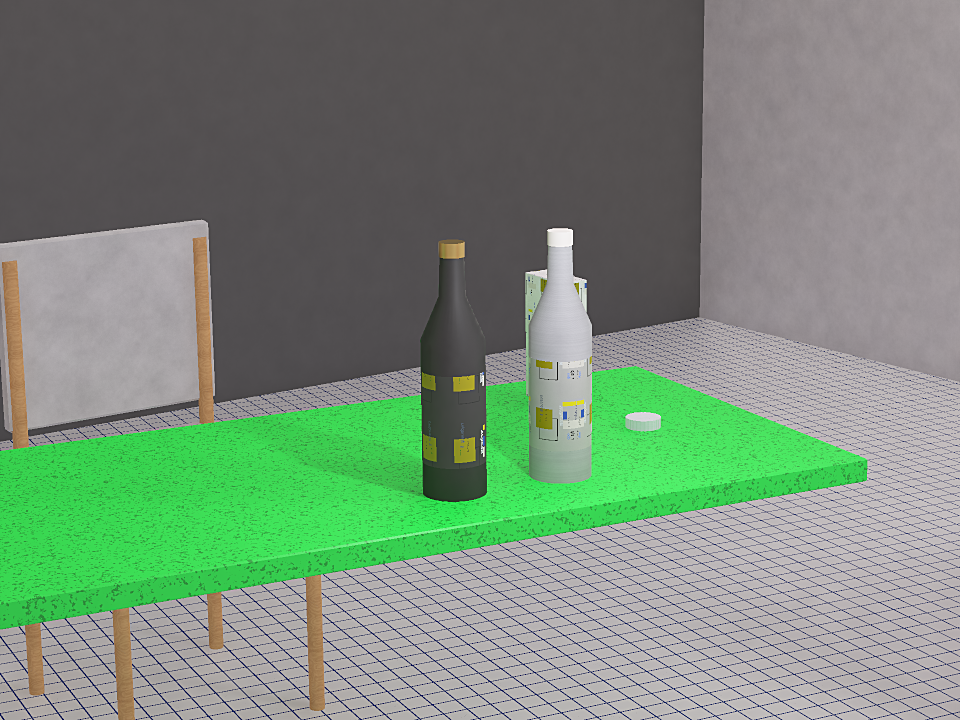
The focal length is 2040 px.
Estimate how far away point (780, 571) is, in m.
4.435
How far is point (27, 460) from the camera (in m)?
2.571
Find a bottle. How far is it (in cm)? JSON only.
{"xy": [560, 373], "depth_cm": 241.9}
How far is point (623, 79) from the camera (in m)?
6.557
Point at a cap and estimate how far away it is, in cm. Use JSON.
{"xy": [643, 421], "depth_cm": 267.2}
